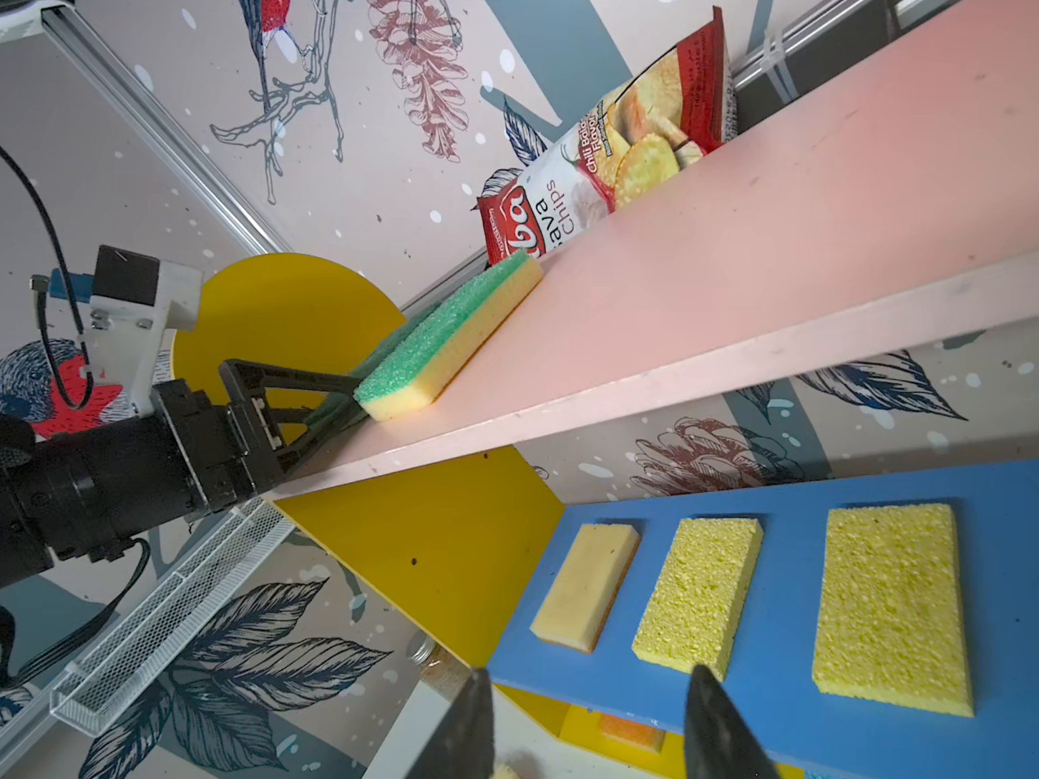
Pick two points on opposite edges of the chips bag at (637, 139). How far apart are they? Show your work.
Real size ≈ 26.7 cm
Opposite edges: (489, 258), (726, 69)
Size in the image = sqrt((726 - 489)^2 + (258 - 69)^2) = 303 px
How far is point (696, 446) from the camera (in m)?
0.681
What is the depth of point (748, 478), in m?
0.671
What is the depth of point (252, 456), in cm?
24.9
